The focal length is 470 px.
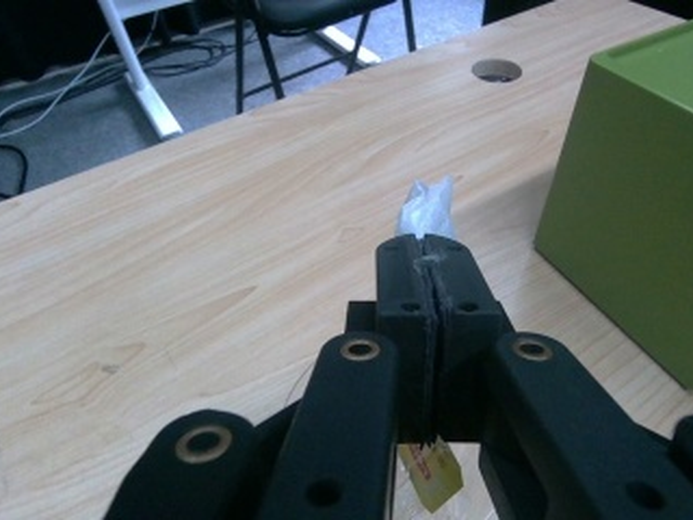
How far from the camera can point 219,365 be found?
0.27 m

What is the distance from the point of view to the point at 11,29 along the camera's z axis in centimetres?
162.6

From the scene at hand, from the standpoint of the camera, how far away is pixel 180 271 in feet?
1.04

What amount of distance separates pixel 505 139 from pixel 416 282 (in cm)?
33.1

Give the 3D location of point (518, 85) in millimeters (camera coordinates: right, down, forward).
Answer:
(164, -166, 437)

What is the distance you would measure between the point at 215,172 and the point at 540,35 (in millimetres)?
383

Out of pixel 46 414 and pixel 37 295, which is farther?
pixel 37 295

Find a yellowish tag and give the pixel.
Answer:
(432, 475)

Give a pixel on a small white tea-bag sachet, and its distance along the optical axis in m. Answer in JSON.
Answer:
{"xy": [429, 206], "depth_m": 0.143}

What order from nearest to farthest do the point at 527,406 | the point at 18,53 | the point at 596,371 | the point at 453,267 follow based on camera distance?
1. the point at 527,406
2. the point at 453,267
3. the point at 596,371
4. the point at 18,53

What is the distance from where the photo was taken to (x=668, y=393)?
23.2 cm

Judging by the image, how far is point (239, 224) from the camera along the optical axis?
343 millimetres

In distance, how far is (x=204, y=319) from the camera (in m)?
0.29

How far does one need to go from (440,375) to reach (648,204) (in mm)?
181

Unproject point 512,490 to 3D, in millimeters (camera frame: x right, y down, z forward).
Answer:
(25, 34, 68)

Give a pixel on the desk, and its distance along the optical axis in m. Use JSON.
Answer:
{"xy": [163, 284], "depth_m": 0.311}

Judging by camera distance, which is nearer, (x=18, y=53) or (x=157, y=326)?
(x=157, y=326)

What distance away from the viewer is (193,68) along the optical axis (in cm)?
177.7

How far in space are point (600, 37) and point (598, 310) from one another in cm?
37.4

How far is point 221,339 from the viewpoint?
27.9 cm
